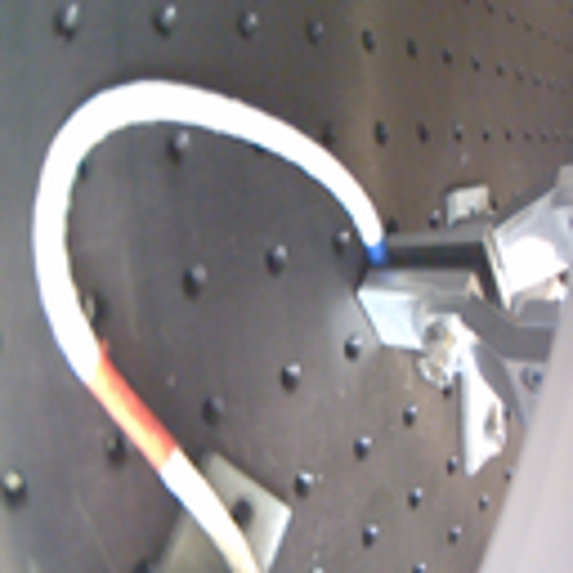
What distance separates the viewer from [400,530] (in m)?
0.159

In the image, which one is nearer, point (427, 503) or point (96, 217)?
point (96, 217)

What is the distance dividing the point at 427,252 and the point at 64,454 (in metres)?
0.104

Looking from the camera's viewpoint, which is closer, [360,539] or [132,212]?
[132,212]

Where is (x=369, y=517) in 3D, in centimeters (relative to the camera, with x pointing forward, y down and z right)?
(14.9, 5.8, 2.9)

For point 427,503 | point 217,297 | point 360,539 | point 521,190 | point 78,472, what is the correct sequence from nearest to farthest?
point 78,472 < point 217,297 < point 360,539 < point 427,503 < point 521,190

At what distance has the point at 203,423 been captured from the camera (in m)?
0.113

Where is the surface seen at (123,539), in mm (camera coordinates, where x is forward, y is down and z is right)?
(100, 45, -37)

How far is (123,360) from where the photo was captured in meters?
0.102

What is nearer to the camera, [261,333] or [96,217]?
[96,217]

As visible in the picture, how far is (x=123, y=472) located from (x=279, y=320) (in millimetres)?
51

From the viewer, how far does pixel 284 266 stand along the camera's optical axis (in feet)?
0.423

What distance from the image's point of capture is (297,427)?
0.430 ft

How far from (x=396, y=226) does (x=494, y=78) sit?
10.1cm

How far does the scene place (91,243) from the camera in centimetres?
9.8

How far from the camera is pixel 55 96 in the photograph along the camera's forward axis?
92 mm

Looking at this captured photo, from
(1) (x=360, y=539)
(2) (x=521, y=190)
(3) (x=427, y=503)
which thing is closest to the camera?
(1) (x=360, y=539)

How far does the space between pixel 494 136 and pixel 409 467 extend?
4.87 inches

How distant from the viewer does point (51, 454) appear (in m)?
0.091

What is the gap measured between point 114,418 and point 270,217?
0.057 metres

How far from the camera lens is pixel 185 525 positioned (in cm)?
10.7

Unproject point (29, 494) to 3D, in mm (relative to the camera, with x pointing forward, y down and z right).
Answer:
(88, 34, -54)
